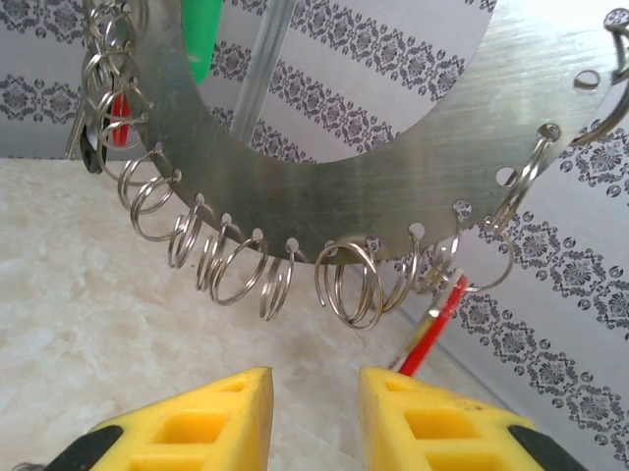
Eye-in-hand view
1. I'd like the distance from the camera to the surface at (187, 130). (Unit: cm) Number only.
12
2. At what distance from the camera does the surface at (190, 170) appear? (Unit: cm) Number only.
12
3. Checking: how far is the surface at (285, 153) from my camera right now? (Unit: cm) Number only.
83
